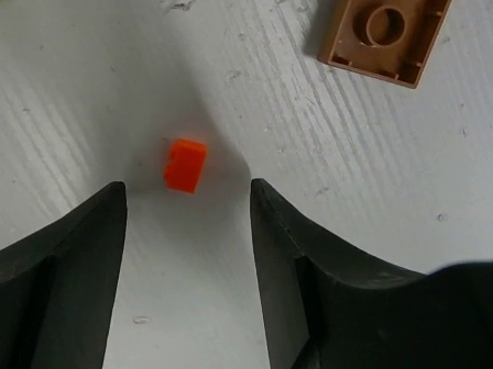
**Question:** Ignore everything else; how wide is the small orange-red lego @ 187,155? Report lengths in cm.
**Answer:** Just about 1.2 cm.

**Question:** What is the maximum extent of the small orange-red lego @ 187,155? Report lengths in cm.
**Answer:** I'd put the small orange-red lego @ 187,155 at 1.7 cm.

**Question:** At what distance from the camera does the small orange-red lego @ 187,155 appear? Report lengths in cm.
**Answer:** The small orange-red lego @ 187,155 sits about 14.6 cm away.

